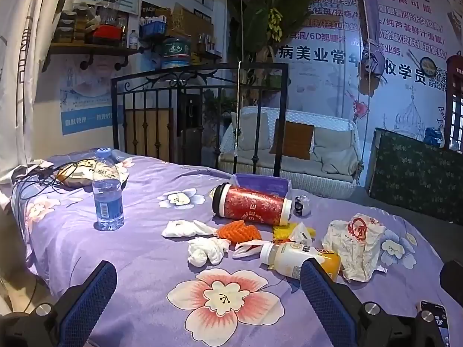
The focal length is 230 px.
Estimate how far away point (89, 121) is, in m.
1.400
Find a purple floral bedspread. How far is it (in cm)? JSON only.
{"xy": [134, 275], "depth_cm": 34.2}
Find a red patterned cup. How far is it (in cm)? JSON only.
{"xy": [251, 204], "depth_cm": 49.9}
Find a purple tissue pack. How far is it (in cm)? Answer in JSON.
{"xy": [261, 184], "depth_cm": 57.8}
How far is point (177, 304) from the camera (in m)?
0.291
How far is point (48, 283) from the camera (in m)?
0.436
